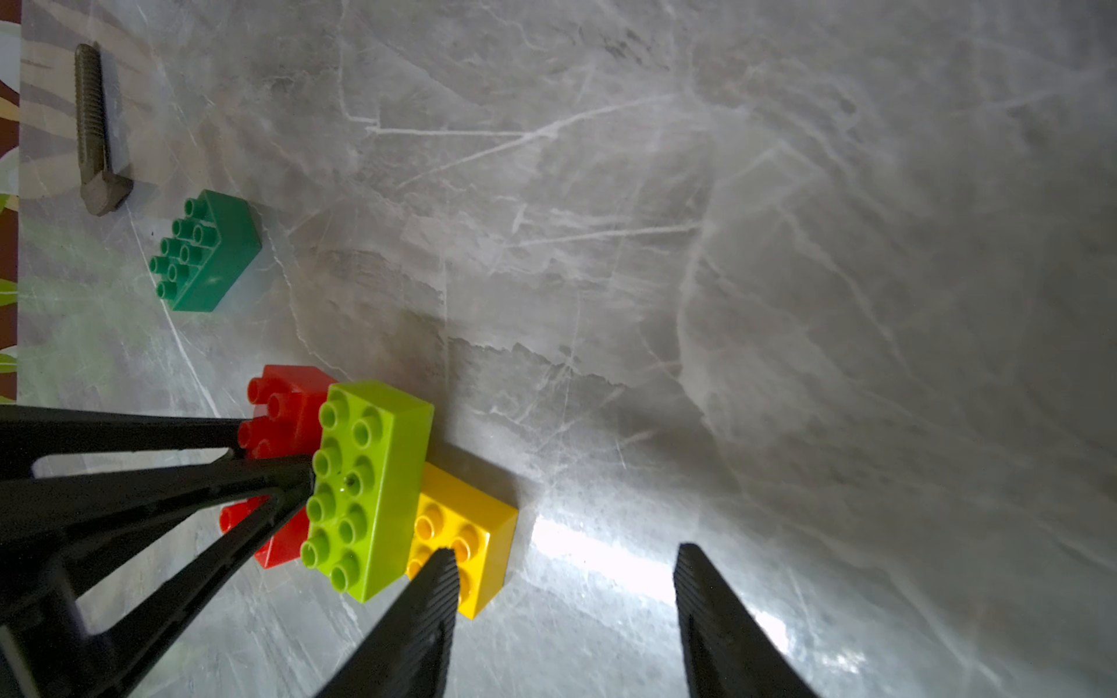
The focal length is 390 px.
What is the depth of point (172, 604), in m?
0.113
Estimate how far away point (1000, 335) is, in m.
0.093
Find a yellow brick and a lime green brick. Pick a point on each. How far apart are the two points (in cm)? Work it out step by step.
Yellow brick: pixel (463, 522), depth ~ 13.7 cm
Lime green brick: pixel (370, 459), depth ~ 13.0 cm
Difference in the image plane ~ 3.7 cm
Depth difference = 13.7 - 13.0 = 0.7 cm
Total distance = sqrt(difference in the image plane**2 + depth difference**2) = sqrt(3.7**2 + 0.7**2) = 3.8 cm
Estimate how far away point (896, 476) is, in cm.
10.2
